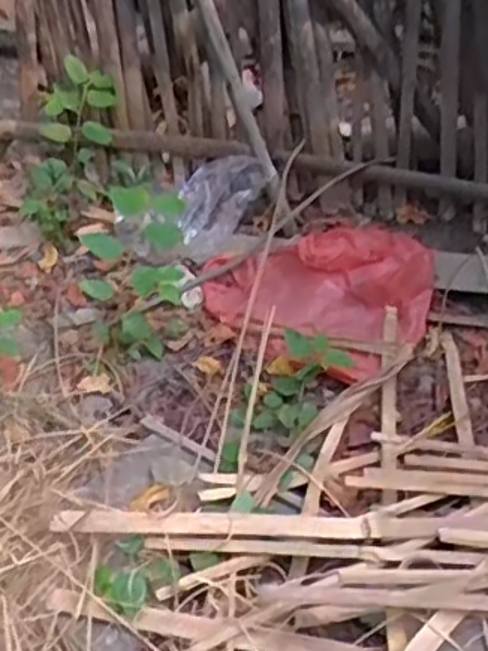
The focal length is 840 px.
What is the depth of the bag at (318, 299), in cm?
144.5
